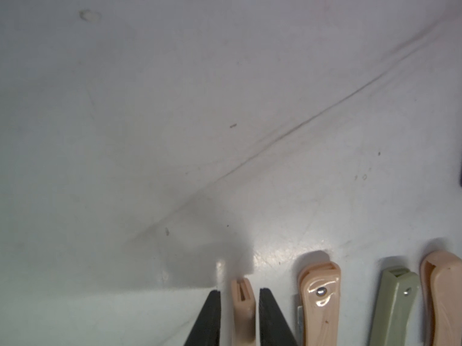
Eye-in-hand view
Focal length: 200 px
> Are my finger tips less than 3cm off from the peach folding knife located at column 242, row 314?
Yes
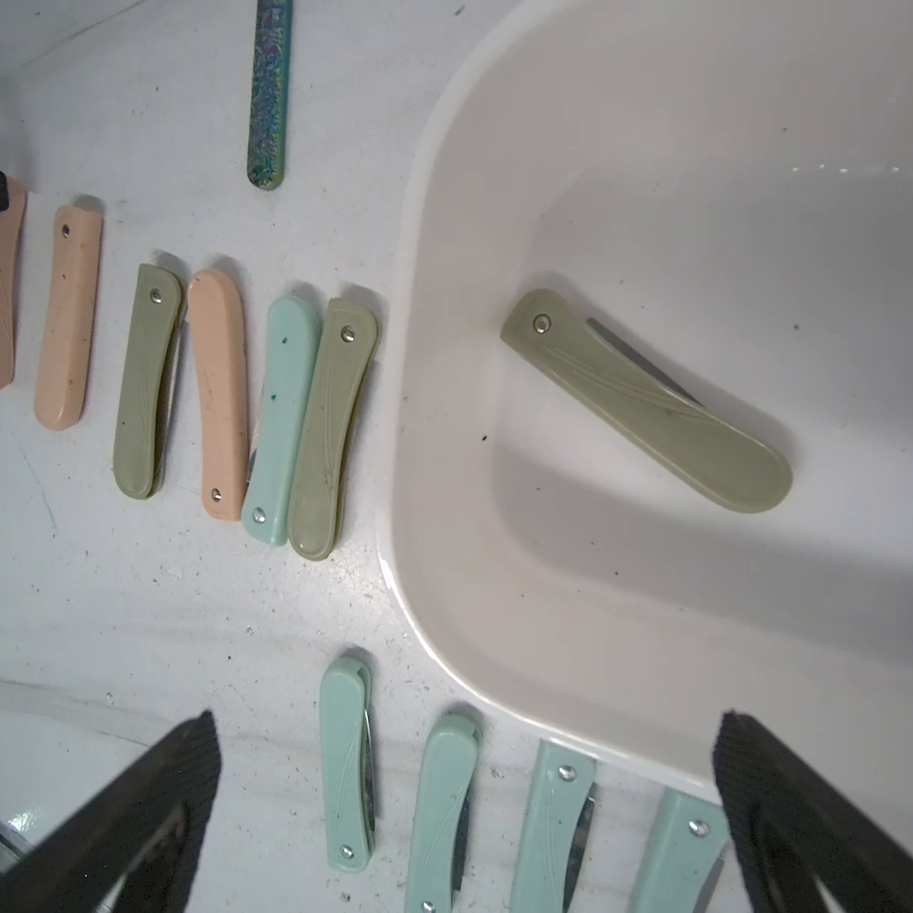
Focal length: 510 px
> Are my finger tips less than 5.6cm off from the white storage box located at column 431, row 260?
No
